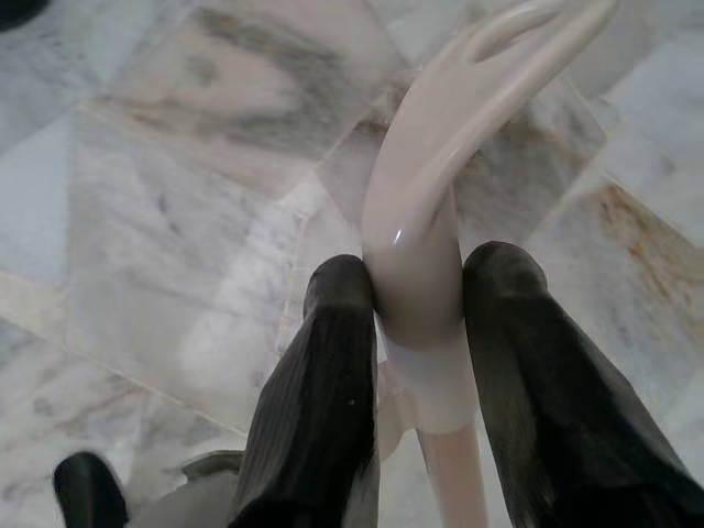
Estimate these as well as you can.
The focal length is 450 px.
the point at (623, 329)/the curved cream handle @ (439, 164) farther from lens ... the point at (623, 329)
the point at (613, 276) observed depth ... 0.676 m
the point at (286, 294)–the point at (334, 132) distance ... 0.256 m
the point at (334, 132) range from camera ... 0.672 m
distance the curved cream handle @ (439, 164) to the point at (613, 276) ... 0.718 m
